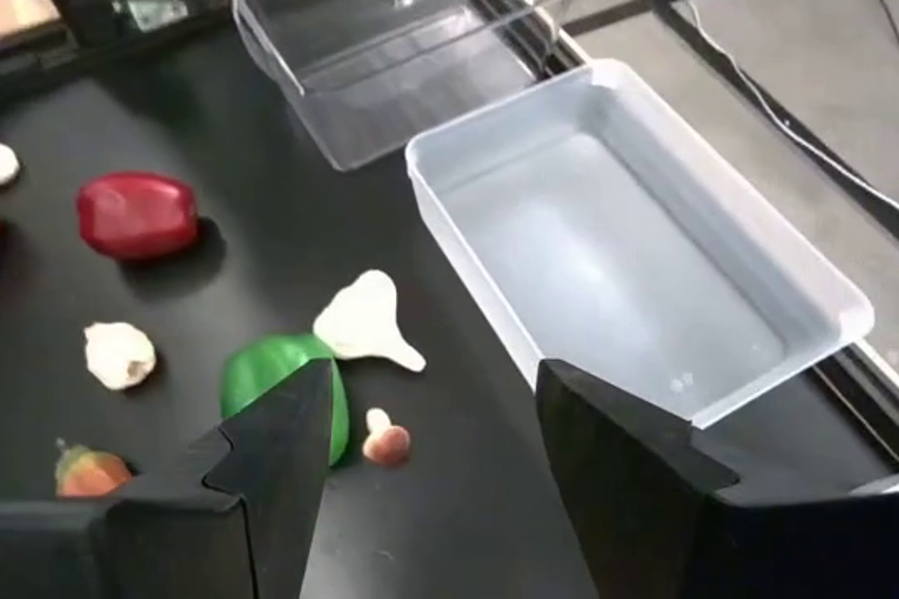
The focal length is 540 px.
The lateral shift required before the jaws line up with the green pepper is 8.3 cm left.
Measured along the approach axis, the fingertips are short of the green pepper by 18.5 cm.
